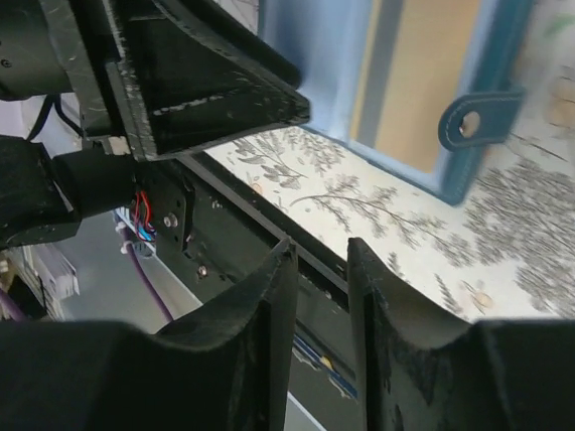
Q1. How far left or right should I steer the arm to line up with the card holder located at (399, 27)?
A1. 0.036 m right

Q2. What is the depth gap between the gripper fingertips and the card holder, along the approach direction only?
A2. 0.109 m

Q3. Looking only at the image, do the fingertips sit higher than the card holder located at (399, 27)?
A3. no

